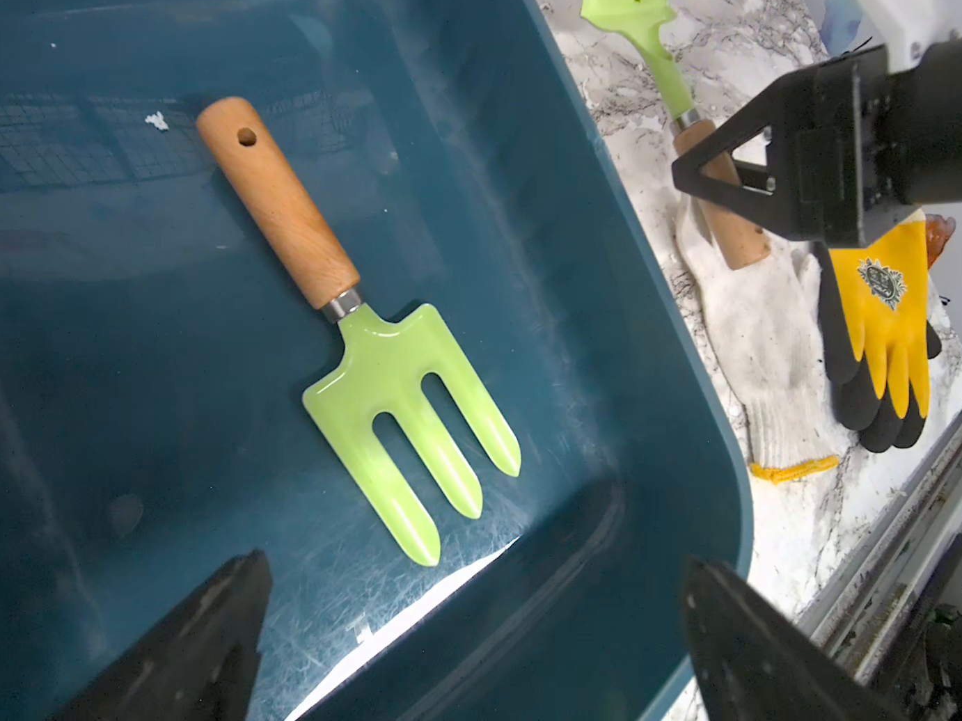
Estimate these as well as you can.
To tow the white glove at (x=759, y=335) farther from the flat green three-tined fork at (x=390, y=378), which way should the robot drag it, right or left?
right
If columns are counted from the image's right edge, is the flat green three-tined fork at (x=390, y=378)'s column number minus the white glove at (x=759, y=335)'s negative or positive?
positive
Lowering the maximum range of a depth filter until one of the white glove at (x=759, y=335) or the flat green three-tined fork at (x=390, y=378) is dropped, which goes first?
the white glove
